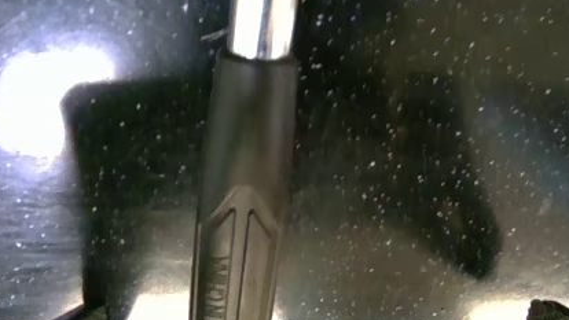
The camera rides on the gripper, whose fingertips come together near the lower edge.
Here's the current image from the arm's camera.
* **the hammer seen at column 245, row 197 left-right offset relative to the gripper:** 0.6 inches left
